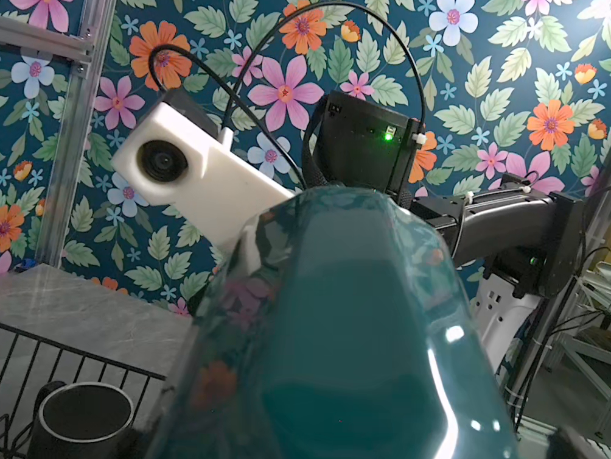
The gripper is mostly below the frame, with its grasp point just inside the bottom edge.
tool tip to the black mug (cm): 41.0
